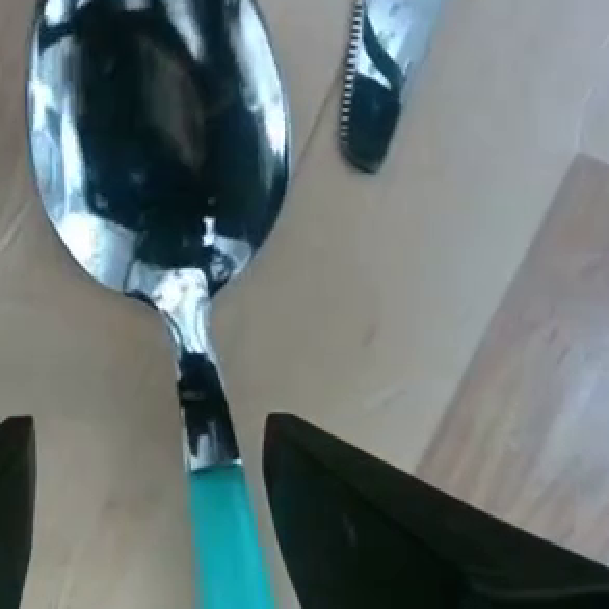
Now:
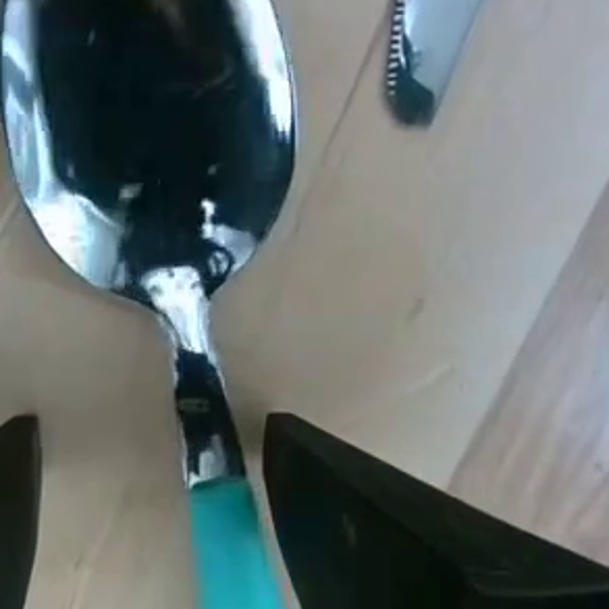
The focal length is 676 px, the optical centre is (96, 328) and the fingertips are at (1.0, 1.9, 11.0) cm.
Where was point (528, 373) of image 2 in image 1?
[475, 392]
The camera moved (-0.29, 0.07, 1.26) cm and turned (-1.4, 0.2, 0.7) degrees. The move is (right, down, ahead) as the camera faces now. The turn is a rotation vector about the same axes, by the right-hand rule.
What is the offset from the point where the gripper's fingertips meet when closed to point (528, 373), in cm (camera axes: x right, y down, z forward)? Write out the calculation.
Match in image 1: (475, 392)
Lens distortion: small
With the camera's turn undone = (475, 392) rotated by (1.4, -0.2, -0.7) degrees = (472, 371)
Disparity in x = 472 - 528 = -56 px
Pixels from centre = 472 - 96 = 376 px
Depth = (focal length · move right - pixels from centre · move ahead) / disparity = (676 · (-0.29) - 376 · 1.26) / (-56) = (-196.04 - 473.76) / (-56) = -669.8 / (-56) = 12.0 cm
Right of the camera = (x - centre x) · depth / focal length = (528 - 96) · 12.0 / 676 = 7.7 cm
Down from the camera = (y - centre y) · depth / focal length = (373 - 328) · 12.0 / 676 = 0.8 cm
From the fingertips = (right, down, depth) - fingertips = (7.7, 0.8, 12.0) - (1.0, 1.9, 11.0) = (6.7, -1.1, 1.0) cm
Between the fingers? no
